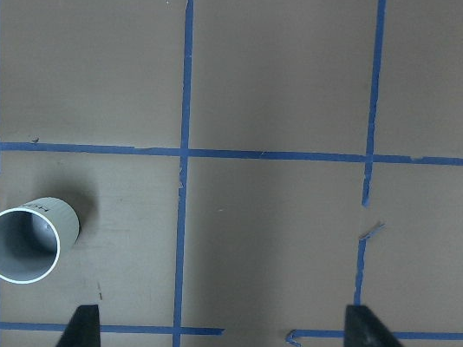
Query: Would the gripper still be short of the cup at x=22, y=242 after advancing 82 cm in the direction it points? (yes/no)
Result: no
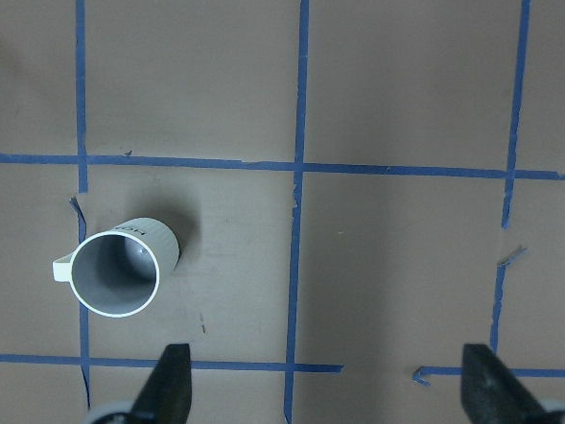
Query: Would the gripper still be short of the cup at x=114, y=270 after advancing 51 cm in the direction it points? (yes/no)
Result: no
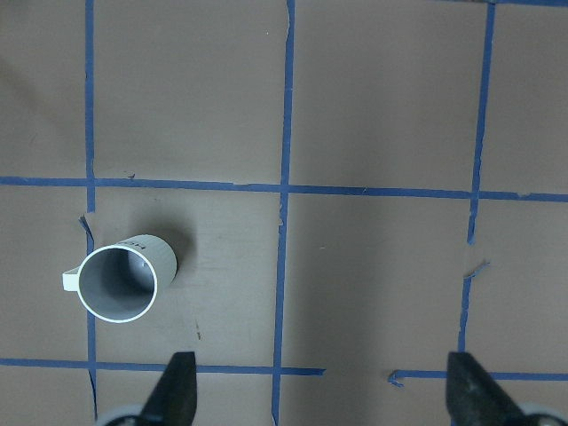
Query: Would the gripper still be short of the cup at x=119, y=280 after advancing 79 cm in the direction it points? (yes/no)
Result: no
